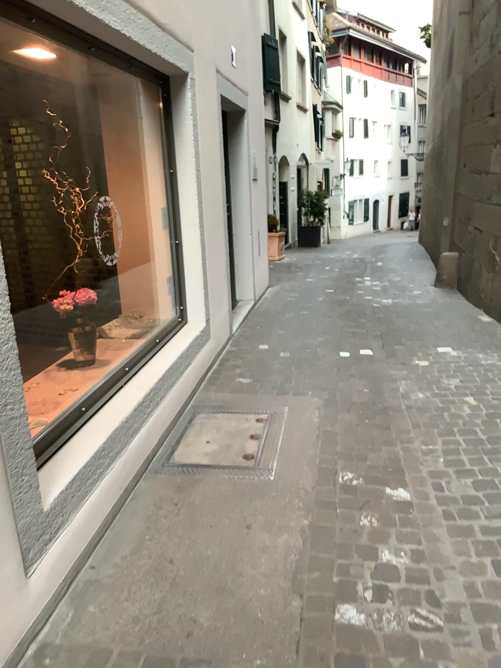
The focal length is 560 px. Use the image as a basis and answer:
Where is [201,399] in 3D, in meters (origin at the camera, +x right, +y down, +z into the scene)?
(-0.34, 0.45, 3.77)

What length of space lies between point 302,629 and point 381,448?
133 centimetres

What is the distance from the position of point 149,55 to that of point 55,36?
68 centimetres

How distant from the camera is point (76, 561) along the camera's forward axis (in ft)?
6.95

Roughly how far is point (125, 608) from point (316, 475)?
114 centimetres

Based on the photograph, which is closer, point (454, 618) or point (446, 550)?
point (454, 618)

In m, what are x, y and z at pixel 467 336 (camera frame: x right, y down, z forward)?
(1.89, 0.04, 4.91)

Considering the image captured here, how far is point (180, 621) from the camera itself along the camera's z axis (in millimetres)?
1873

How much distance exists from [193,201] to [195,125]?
504 mm

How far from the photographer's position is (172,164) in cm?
381

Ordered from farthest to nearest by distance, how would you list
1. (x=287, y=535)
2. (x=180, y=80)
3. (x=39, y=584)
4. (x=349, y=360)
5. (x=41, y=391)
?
(x=349, y=360), (x=41, y=391), (x=180, y=80), (x=287, y=535), (x=39, y=584)

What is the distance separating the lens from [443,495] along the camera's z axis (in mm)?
2557

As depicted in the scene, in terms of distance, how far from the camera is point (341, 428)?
10.7ft

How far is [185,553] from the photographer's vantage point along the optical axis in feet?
7.25

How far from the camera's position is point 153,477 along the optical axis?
277cm

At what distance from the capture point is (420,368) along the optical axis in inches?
167

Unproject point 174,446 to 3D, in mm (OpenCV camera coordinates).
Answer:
(-426, 634, 3107)

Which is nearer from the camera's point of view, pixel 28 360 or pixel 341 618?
pixel 341 618

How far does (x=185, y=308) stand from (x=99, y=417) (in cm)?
164

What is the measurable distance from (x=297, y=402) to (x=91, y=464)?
66.8 inches

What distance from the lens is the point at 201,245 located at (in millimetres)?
4020

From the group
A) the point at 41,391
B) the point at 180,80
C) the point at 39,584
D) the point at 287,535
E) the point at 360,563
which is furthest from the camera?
the point at 41,391

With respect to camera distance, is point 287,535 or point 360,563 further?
point 287,535
